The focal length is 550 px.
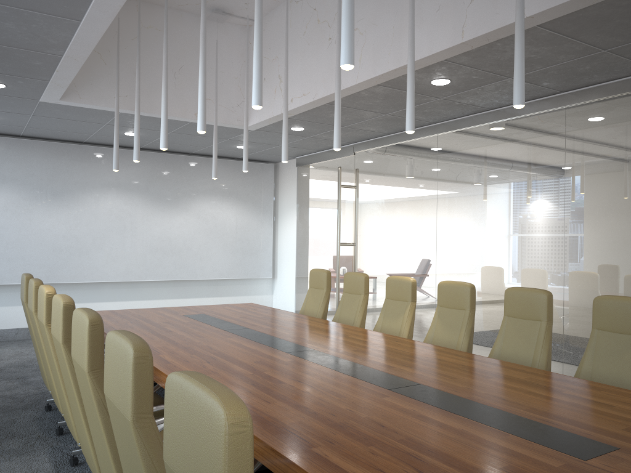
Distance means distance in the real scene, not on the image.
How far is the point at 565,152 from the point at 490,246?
58.7 inches

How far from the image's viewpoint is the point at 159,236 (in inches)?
415

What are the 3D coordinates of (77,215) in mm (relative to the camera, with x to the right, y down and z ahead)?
(-4240, -368, 9753)

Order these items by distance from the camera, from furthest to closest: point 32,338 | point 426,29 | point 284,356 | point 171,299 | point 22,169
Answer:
point 171,299, point 22,169, point 32,338, point 426,29, point 284,356

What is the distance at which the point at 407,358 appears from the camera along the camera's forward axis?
412 cm

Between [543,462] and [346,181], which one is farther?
[346,181]

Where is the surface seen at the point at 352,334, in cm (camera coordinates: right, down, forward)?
(34, 92, 514)

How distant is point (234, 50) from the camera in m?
8.14

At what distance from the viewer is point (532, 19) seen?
4180mm

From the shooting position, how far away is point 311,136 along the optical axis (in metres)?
8.98

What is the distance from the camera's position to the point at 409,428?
255cm

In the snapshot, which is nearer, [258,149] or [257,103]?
[257,103]

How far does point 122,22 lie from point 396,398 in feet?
21.0

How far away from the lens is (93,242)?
989 centimetres

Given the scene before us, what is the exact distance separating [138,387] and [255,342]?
284cm

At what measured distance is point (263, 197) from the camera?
11.7 m

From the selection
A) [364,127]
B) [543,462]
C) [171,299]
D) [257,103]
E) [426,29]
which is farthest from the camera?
[171,299]

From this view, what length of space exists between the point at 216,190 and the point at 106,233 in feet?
7.63

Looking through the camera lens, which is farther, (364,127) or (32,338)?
(364,127)

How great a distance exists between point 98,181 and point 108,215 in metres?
0.62

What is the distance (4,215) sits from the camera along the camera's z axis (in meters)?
9.14

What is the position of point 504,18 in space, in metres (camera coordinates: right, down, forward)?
(1.49, -1.72, 4.31)

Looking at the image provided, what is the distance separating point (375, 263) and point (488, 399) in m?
6.01
